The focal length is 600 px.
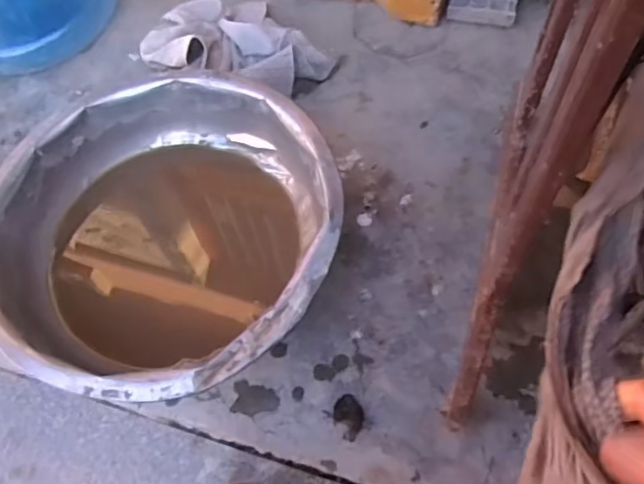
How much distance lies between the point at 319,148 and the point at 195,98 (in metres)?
0.176

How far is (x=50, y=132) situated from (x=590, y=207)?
57.3cm

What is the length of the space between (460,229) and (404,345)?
15.3 centimetres

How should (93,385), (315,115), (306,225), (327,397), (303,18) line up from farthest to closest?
(303,18) > (315,115) > (306,225) > (327,397) > (93,385)

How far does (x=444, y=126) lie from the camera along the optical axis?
2.464 feet

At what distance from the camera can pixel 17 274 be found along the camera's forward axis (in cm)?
62.3

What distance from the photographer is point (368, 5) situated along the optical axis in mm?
857

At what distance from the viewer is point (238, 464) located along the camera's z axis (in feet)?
2.433

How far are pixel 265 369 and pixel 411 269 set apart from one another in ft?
0.631

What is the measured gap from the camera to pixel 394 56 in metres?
0.821

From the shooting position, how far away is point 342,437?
58.9cm

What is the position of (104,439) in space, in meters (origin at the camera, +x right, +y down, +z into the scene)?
(-0.277, 0.252, 0.768)

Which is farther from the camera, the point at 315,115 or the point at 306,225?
the point at 315,115

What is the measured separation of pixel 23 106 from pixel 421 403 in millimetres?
640

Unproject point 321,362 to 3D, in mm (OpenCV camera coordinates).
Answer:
(-1, 126, 626)

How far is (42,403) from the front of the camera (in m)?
0.792

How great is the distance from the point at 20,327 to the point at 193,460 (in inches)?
10.82

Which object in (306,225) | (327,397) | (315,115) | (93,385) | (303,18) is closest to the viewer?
(93,385)

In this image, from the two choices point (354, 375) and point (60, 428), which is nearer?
point (354, 375)

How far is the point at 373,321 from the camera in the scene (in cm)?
64.3

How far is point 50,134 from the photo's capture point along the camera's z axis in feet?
2.201

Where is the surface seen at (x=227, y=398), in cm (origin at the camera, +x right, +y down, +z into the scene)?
(-9.8, 16.2, 62.1)

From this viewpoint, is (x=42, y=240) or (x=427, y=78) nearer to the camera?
(x=42, y=240)
